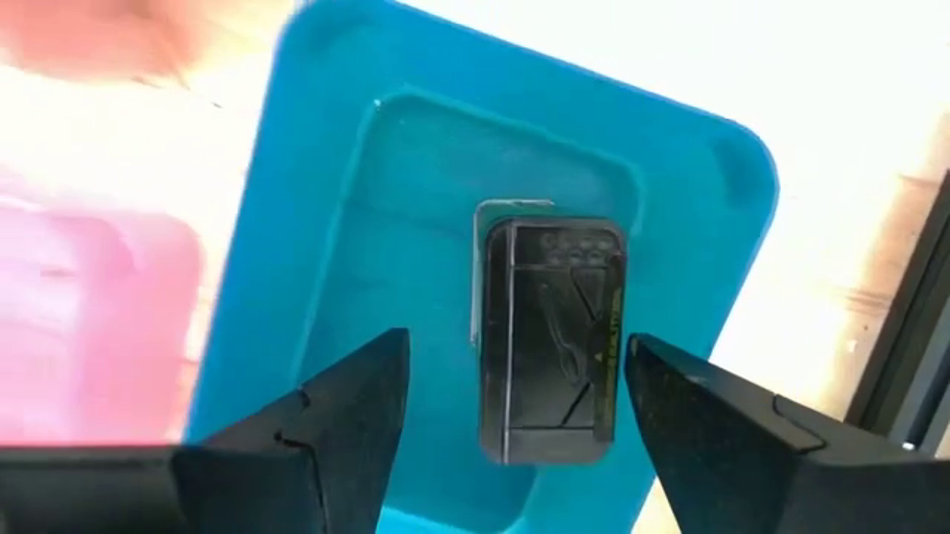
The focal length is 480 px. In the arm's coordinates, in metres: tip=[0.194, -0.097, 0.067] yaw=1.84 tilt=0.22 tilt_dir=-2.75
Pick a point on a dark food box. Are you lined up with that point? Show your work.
Dark food box: at (551, 340)
Where the gripper would land: (521, 352)
Gap right in the image ≈ 0.006 m
Gap up in the image ≈ 0.003 m
Image right, in the arm's axes = (cos(yaw), sin(yaw)) = (cos(1.84), sin(1.84)) = (-0.266, 0.964)
Image up, in the arm's axes = (-sin(yaw), cos(yaw)) = (-0.964, -0.266)
Move = gap right × image right + gap up × image up = 0.006 × (-0.266, 0.964) + 0.003 × (-0.964, -0.266) = (-0.004, 0.005) m
Goal = tip + move = (0.194, -0.097) + (-0.004, 0.005) = (0.190, -0.092) m
Length of the move = √((-0.004)² + 0.005²) = 0.006 m
Lined up (within 0.02 m)? 0.006 < 0.02, so yes
